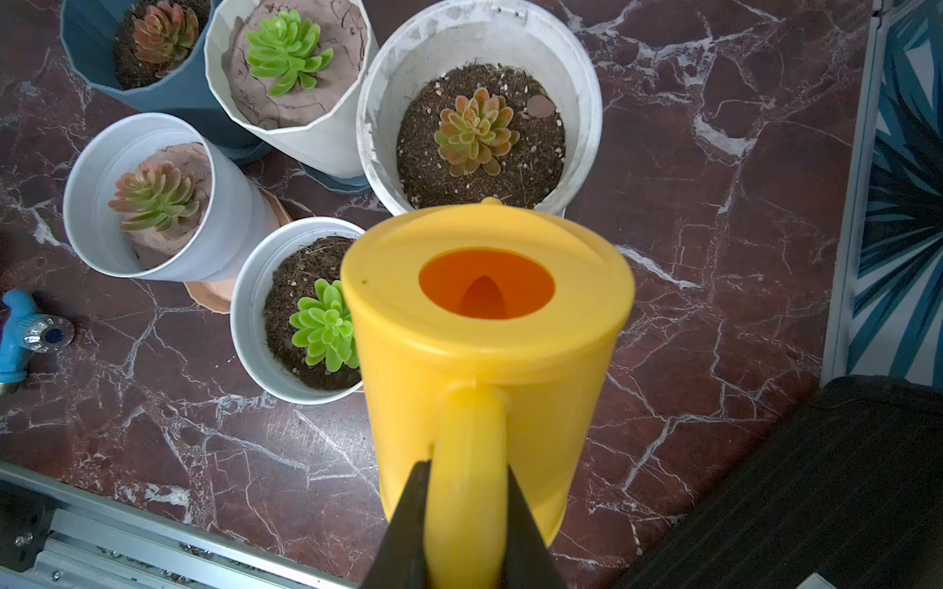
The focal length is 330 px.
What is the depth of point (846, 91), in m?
0.347
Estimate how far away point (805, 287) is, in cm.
33.4
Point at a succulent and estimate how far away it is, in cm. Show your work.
Position in the image: (475, 130)
Edge pixels: (435, 132), (510, 129)
Span in pixels = sqrt((510 - 435)^2 + (132 - 129)^2) = 75 px
Actual span ≈ 5.9 cm
Distance = focal length * actual span / span in pixels = 330 * 5.9 / 75 = 26.0 cm
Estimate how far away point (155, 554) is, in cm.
36.0
